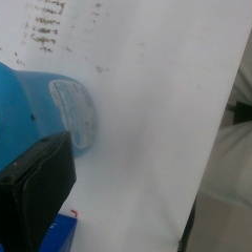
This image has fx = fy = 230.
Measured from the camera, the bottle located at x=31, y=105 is fourteen centimetres away.
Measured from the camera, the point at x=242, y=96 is forty-five centimetres away.
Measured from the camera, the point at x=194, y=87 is twenty-seven centimetres away.
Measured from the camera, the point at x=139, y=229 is thirty centimetres away.
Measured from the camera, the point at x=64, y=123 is nineteen centimetres away.
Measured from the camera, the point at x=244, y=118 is forty-eight centimetres away.
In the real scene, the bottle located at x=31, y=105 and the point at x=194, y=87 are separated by twenty centimetres, point to point.
